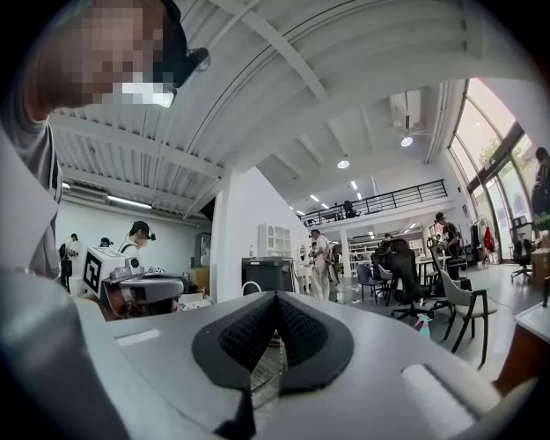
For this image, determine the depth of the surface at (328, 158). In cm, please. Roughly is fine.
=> Approximately 666 cm.
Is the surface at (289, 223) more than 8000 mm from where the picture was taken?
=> No.
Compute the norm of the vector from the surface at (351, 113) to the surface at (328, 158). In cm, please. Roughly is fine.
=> I'd say 281 cm.
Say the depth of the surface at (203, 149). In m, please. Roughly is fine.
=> Roughly 1.78 m from the viewpoint.
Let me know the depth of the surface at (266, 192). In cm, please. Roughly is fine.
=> The camera is 383 cm from the surface at (266, 192).
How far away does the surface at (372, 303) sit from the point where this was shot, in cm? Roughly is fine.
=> Looks like 210 cm.
